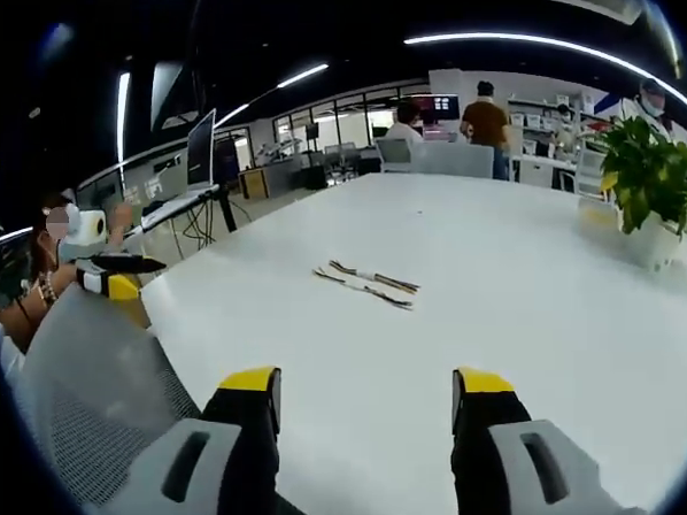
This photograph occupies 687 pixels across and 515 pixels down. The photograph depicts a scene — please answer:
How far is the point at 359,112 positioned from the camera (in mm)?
5426

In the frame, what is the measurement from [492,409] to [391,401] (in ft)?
0.45

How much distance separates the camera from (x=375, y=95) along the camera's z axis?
5.13 m

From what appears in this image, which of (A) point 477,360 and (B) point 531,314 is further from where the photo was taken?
(B) point 531,314

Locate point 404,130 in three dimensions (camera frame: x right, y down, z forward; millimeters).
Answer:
(568, -1227, 2054)

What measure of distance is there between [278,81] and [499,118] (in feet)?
14.78

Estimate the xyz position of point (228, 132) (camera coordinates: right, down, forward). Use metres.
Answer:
(-3.021, -3.213, 5.165)

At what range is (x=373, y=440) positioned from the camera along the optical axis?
5.86 inches

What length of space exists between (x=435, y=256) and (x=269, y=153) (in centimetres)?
571.0

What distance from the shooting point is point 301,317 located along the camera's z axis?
0.990ft

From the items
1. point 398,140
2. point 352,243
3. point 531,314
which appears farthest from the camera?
point 398,140

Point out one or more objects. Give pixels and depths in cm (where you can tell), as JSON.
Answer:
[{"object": "large white oval counter", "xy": [537, 285], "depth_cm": 26.4}, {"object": "cables", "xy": [383, 296]}]

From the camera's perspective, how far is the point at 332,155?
5.51 metres

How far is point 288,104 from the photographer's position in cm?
549.7

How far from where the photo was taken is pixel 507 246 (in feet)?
1.22

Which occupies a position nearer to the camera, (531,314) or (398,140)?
(531,314)

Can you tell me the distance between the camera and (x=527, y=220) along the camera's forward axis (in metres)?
0.47

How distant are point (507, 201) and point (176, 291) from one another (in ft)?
2.96
